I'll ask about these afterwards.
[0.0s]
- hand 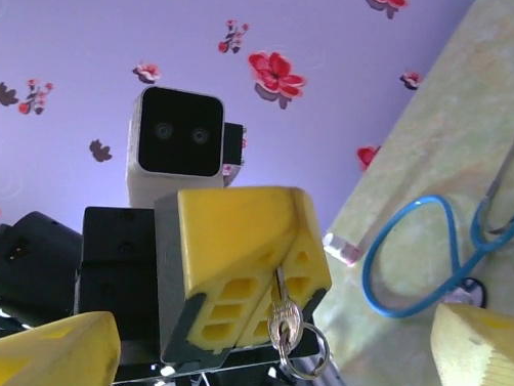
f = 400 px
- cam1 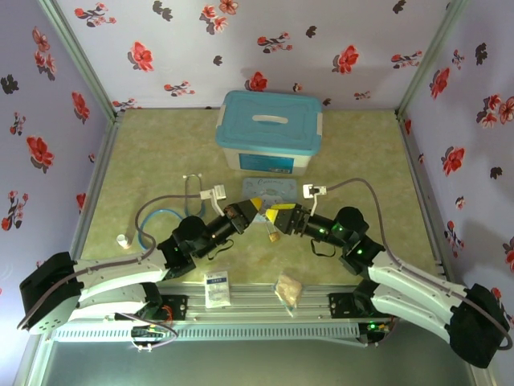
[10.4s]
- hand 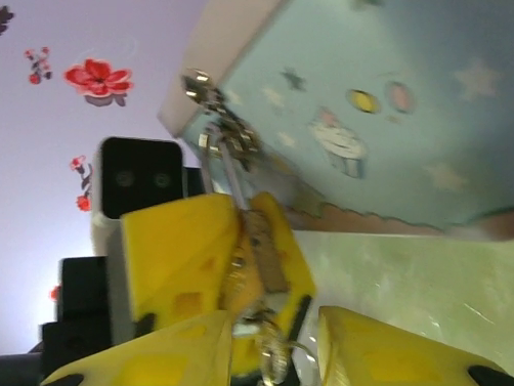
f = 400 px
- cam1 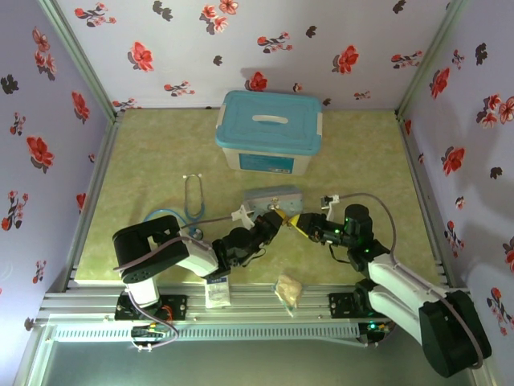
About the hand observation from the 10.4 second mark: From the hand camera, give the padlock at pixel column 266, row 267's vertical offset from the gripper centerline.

0.6 centimeters up.

